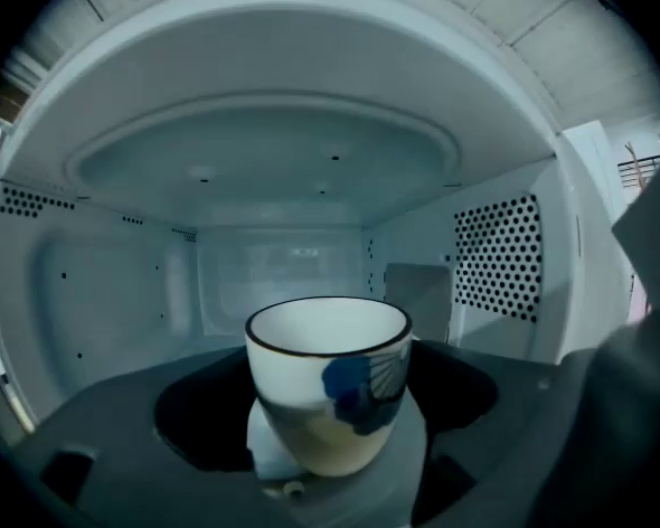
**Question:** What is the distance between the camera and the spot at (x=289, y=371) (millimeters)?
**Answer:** 64

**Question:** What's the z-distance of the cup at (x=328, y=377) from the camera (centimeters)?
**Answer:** 6.2

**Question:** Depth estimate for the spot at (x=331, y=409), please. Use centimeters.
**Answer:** 6.4

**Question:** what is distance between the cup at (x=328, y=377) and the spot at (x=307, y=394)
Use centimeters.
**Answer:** 1.5

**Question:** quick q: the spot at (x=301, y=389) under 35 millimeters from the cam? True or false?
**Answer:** false

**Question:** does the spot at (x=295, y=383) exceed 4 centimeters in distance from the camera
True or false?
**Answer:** true

